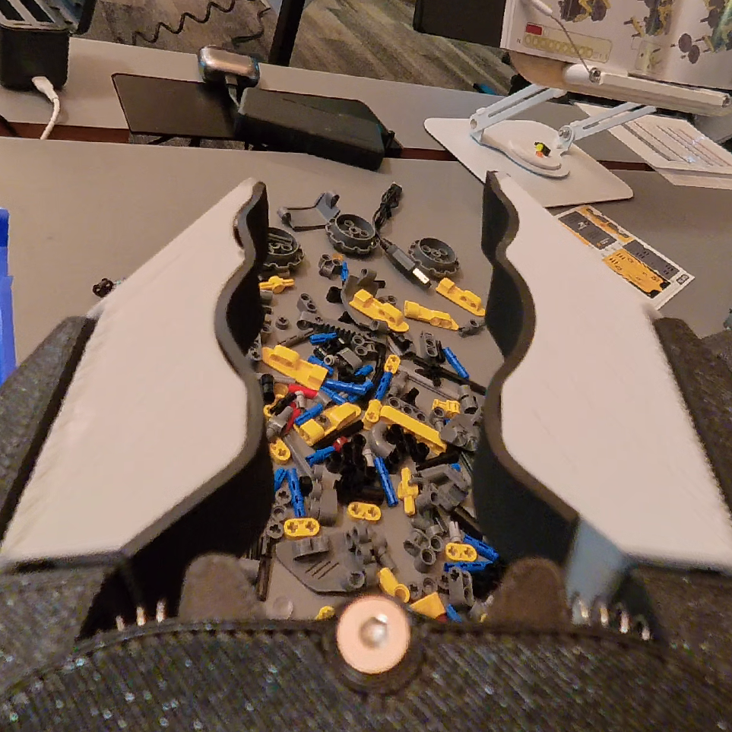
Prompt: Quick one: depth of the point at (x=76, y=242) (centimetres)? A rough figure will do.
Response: about 35 centimetres

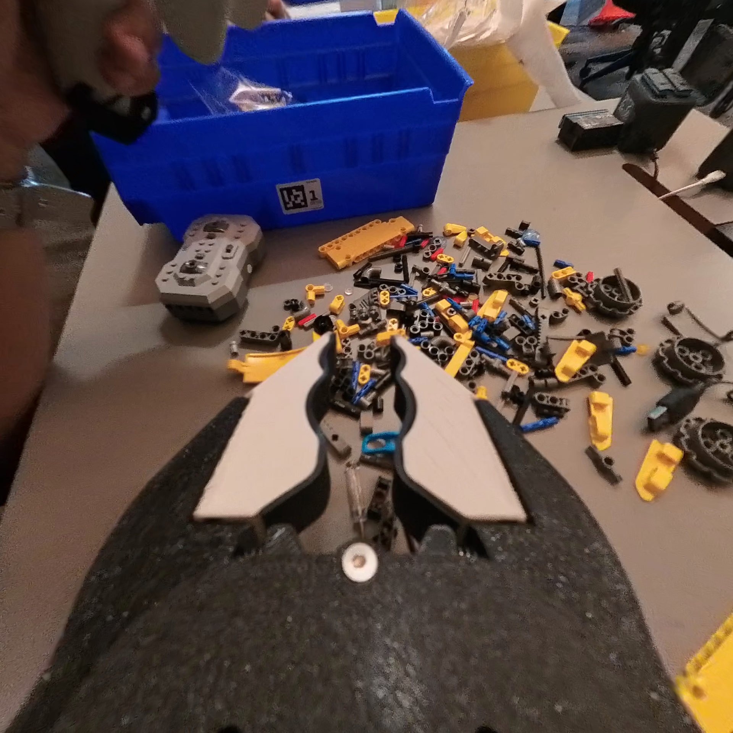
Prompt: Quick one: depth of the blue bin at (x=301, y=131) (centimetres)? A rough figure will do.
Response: about 24 centimetres

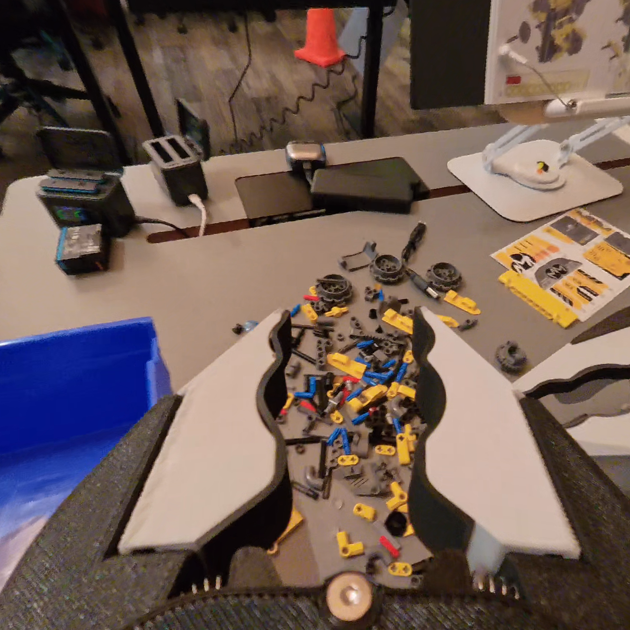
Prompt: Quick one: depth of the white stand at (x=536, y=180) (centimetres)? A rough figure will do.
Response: about 54 centimetres

